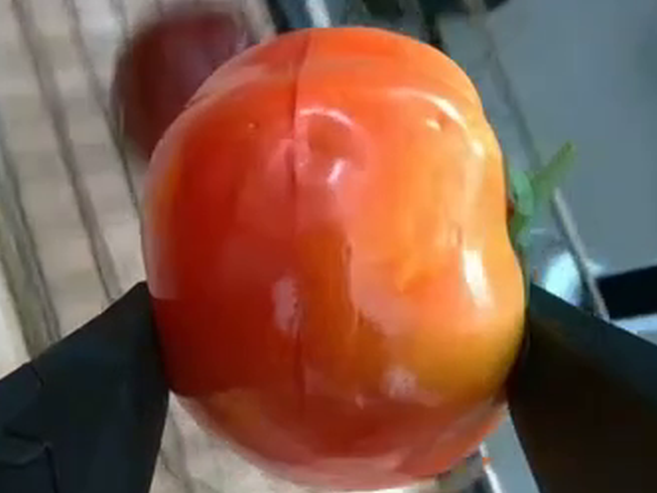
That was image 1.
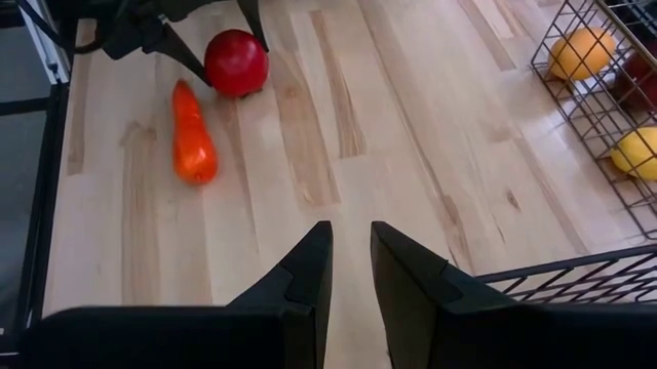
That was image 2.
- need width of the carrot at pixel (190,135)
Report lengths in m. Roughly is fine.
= 0.03
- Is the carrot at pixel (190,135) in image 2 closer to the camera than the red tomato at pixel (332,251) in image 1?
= no
